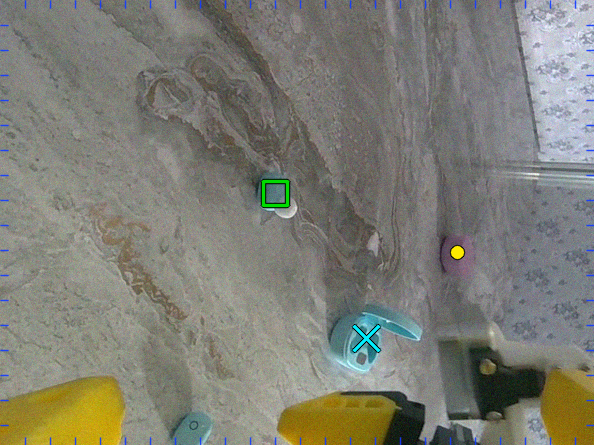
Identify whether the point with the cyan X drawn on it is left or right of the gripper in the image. right
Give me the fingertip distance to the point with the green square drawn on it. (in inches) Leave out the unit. 5.9
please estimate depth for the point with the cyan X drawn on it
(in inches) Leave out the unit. 13.0
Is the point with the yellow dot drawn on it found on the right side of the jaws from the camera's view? Yes
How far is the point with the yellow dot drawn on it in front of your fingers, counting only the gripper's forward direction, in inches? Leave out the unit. 13.6
